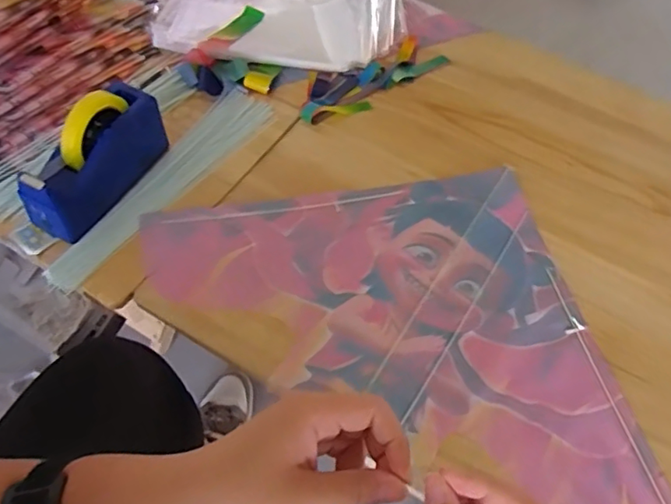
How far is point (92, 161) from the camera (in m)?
0.720
